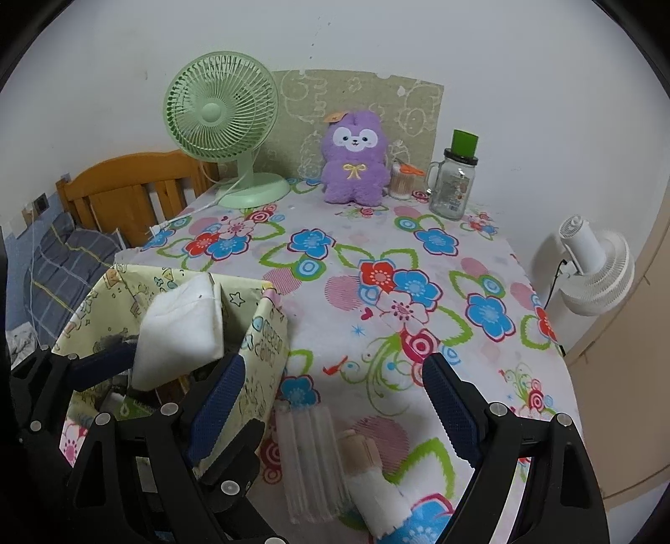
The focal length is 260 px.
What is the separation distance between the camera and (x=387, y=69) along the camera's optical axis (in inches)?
15.96

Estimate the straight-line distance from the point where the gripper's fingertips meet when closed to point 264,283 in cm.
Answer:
9.1

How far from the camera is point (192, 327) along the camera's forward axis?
15.3 centimetres

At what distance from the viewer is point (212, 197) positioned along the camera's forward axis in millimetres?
530

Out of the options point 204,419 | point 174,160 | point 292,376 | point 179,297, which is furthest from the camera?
point 174,160

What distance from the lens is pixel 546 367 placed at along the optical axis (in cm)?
23.6

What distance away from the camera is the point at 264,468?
6.75 inches

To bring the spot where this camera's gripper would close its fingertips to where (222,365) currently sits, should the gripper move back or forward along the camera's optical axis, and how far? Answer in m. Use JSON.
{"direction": "back", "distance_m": 0.031}

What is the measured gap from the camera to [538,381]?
0.734ft

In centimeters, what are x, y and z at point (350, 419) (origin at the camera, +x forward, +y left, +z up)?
(20.8, -1.6, -11.9)

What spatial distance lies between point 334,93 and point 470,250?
446mm

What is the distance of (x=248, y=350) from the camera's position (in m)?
0.150

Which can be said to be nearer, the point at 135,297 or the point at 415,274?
the point at 135,297

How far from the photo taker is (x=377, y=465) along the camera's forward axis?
0.169m

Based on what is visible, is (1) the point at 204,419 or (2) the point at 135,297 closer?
(1) the point at 204,419

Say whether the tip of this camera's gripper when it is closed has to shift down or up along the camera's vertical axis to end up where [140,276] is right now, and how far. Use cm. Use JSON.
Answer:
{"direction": "up", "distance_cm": 4.6}

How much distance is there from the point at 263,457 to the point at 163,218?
85.7 cm

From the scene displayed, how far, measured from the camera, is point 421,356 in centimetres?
25.8

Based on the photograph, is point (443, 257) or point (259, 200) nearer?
point (443, 257)

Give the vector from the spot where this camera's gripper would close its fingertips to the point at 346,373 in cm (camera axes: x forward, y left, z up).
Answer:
(11.4, -1.3, -4.9)

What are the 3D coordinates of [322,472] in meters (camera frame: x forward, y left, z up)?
(0.171, 0.009, -0.152)

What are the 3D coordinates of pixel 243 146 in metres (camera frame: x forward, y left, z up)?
(0.391, 0.159, 0.251)

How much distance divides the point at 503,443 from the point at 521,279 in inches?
16.54

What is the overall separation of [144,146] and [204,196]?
34.4 cm

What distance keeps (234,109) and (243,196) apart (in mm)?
192

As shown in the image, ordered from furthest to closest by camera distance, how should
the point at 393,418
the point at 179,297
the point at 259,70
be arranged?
the point at 259,70 → the point at 393,418 → the point at 179,297

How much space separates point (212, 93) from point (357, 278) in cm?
38.1
